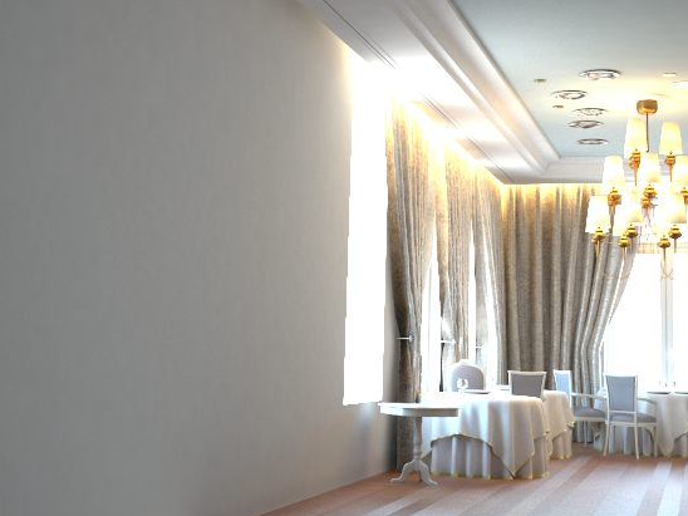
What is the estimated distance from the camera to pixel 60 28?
19.4 ft

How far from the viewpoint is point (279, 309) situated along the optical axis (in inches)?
359

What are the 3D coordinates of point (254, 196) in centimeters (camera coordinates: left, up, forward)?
(70, 48, 858)

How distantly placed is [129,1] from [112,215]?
4.31 ft

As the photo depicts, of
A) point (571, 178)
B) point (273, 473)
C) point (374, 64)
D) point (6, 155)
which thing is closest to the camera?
point (6, 155)

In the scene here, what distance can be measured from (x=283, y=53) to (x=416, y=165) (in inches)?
163

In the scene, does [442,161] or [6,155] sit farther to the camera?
[442,161]

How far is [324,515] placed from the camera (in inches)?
351

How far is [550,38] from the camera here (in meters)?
10.6

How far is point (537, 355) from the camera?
17.9m

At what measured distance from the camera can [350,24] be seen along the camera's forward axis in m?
9.47

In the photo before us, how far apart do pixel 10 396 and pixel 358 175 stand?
729 cm

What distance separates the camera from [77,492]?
6176 millimetres

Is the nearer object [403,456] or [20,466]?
[20,466]

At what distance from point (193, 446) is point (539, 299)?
11186mm

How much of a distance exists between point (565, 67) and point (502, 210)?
695 cm

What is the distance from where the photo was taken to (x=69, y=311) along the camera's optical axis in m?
6.06

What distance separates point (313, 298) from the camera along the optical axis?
9.94 meters

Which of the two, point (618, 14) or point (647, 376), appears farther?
point (647, 376)

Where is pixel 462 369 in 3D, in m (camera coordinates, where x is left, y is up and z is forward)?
(-1.46, -1.37, 13.96)

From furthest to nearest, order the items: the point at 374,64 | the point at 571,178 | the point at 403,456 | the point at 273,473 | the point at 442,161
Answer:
the point at 571,178 > the point at 442,161 > the point at 403,456 > the point at 374,64 > the point at 273,473

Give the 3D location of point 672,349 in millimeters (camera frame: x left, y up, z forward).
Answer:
(-5122, -1417, 17737)

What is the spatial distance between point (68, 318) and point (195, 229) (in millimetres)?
1687
